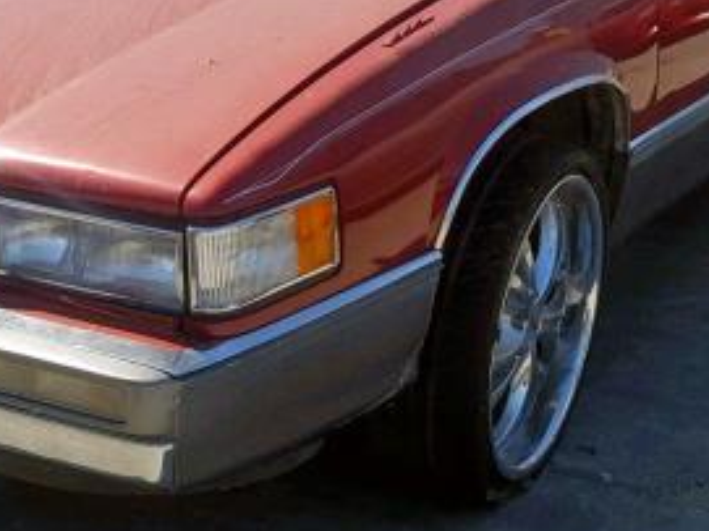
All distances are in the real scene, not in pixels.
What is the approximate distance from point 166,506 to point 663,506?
0.99 meters

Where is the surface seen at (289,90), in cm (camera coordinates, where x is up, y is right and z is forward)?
(28, -11, 256)

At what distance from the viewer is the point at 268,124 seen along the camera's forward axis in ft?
8.12

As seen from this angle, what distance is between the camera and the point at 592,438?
3.59 metres

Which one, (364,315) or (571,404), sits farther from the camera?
(571,404)

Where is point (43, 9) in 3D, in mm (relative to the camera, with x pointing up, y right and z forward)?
(477, -579, 2915)

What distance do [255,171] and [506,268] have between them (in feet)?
2.42

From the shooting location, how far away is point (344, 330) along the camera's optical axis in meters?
2.58

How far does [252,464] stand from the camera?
254 centimetres

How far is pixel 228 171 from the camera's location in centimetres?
237

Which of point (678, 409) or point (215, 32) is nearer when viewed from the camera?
point (215, 32)

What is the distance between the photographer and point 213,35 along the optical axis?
2777mm

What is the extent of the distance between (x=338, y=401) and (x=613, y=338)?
162 centimetres

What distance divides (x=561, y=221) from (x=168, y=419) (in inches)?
51.9

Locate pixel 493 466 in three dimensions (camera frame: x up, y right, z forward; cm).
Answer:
(-39, 26, 315)

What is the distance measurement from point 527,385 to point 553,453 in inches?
7.2

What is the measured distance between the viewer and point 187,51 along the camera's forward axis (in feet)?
8.90

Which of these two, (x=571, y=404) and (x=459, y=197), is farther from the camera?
(x=571, y=404)

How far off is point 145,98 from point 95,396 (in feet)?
1.69

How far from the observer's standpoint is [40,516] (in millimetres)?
3164

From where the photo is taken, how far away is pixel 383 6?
2.91 meters
